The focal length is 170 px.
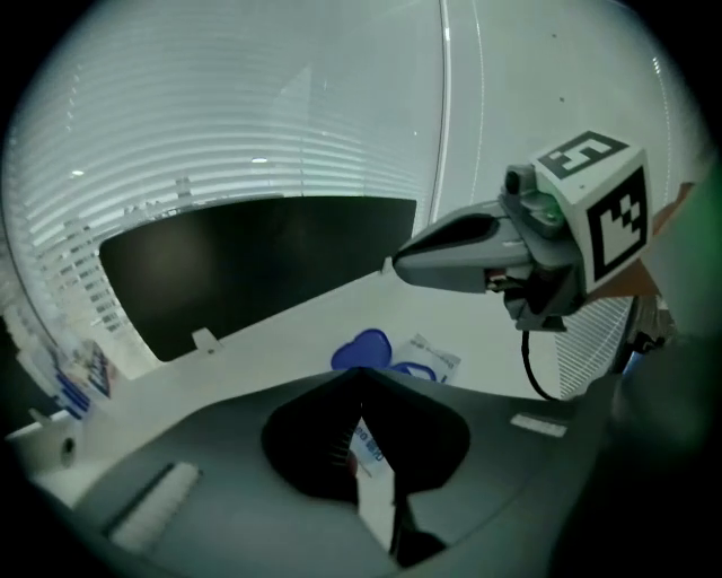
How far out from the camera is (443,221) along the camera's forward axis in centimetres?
14.5

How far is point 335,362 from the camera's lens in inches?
10.49

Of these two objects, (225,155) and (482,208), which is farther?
(225,155)

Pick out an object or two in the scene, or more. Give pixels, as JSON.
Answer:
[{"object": "wet wipes pack", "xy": [371, 455]}]

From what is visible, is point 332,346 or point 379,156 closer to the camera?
point 332,346

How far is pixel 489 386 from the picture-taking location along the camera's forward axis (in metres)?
0.23

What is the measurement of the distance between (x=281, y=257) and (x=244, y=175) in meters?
0.16

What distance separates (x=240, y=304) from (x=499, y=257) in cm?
35.5

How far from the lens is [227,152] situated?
17.7 cm

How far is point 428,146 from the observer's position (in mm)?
529

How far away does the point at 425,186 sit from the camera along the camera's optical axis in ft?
2.05

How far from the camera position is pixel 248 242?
243 millimetres

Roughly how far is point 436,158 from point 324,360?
85.1 centimetres

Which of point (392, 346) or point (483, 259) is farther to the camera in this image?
point (392, 346)

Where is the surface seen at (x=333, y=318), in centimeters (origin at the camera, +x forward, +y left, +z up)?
(36.2, 6.1, -7.0)

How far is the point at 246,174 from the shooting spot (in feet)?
0.70

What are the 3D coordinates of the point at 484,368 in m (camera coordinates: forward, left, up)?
(0.259, -0.230, -0.153)

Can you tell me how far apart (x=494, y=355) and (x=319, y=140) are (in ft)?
1.84
